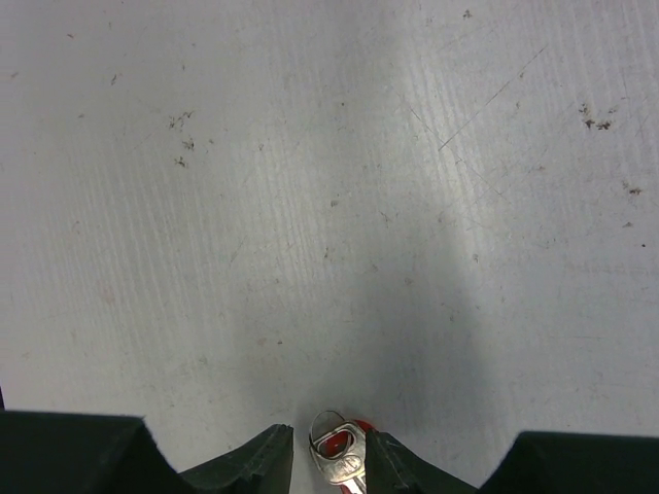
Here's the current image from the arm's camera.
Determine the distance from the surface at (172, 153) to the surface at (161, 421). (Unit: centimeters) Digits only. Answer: 10.8
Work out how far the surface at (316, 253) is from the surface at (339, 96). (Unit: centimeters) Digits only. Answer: 5.6
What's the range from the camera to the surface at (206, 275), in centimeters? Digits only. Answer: 15.5
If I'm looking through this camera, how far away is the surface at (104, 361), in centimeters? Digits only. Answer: 16.7
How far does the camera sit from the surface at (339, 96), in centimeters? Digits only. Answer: 14.1
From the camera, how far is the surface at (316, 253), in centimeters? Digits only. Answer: 14.6
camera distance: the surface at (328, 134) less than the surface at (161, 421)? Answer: yep
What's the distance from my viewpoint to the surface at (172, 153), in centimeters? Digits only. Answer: 15.5
